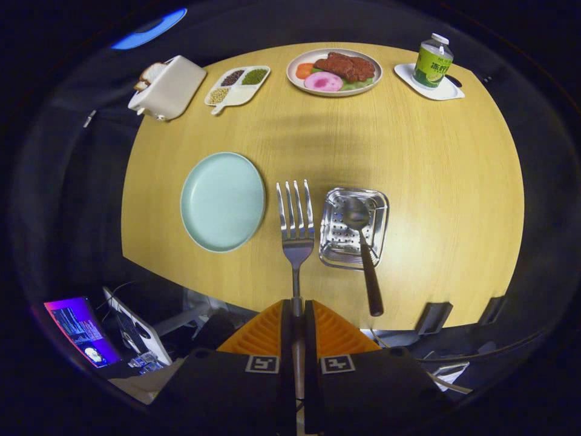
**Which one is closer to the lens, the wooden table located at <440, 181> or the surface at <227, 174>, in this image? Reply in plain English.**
The wooden table located at <440, 181> sits closer.

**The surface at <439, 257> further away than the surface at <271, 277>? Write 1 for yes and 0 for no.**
0

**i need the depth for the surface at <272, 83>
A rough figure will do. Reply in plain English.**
The camera is 35 cm from the surface at <272, 83>.

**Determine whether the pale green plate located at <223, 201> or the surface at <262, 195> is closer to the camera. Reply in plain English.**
I'd say the surface at <262, 195>.

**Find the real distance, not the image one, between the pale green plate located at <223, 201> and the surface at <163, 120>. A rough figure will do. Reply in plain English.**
They're about 38 cm apart.

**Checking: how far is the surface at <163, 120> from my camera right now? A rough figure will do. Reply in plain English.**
The depth is 42 cm.

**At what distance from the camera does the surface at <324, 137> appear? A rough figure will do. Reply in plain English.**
Roughly 32 cm.

